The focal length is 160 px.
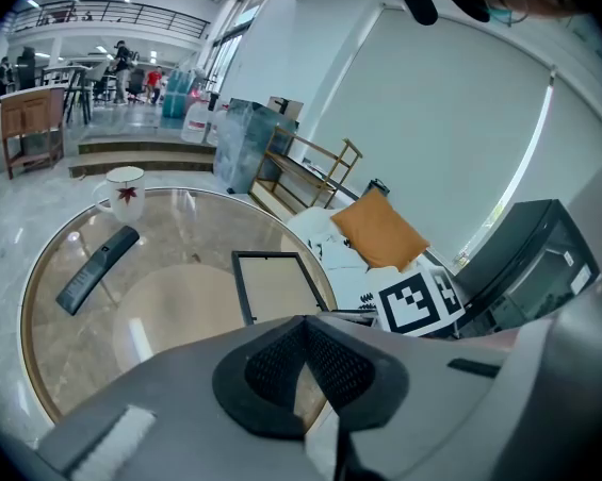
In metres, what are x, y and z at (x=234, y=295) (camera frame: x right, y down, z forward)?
(-0.221, 0.185, 0.502)

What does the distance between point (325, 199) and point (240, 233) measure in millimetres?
1001

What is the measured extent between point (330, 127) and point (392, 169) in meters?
0.74

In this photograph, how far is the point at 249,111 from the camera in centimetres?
98.6

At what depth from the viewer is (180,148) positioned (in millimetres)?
1360

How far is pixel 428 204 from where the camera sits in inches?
40.89

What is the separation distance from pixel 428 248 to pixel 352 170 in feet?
3.12

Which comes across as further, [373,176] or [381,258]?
[373,176]

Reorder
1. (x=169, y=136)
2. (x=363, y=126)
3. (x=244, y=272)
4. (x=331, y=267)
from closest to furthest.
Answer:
(x=244, y=272)
(x=331, y=267)
(x=363, y=126)
(x=169, y=136)

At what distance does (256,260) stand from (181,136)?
2.11 metres

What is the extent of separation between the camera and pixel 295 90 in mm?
1276

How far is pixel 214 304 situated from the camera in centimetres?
45.0

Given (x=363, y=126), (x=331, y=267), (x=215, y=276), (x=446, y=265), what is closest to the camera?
(x=215, y=276)

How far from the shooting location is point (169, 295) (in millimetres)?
395

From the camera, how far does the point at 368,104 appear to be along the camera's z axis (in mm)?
1104

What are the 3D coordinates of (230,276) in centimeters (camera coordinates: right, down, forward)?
(-25.0, 12.8, 53.9)

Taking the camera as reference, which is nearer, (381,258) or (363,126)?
(381,258)

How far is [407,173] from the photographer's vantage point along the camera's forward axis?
108.5 centimetres

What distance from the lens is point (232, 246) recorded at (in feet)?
1.67

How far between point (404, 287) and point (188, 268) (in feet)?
1.94

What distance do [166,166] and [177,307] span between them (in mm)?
1481

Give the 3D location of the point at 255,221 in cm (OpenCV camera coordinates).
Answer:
(-14.1, -5.7, 48.2)

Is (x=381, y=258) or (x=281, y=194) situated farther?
(x=281, y=194)
